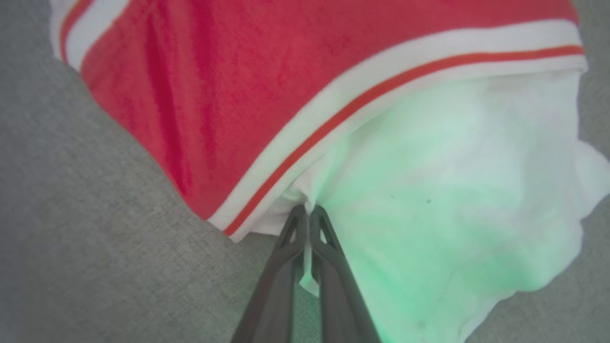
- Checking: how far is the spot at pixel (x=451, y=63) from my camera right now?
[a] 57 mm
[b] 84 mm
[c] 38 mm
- [b]
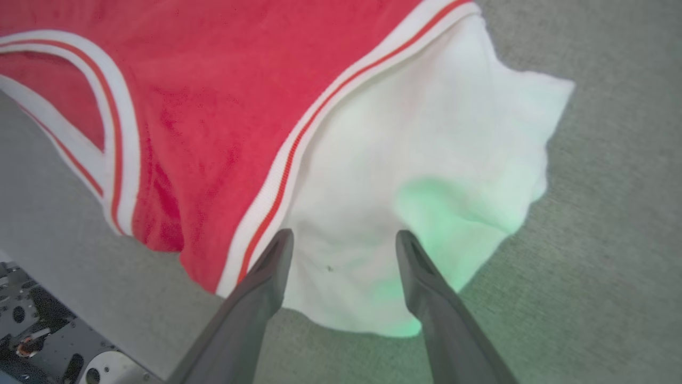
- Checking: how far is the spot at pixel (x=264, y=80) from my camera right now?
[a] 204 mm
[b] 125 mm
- [b]
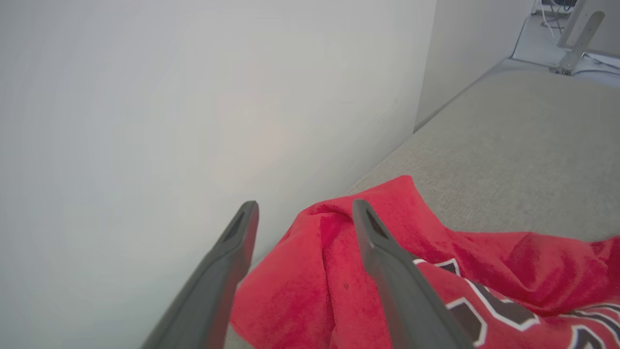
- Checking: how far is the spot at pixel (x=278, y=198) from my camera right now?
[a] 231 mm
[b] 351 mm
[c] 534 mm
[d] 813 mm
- [b]
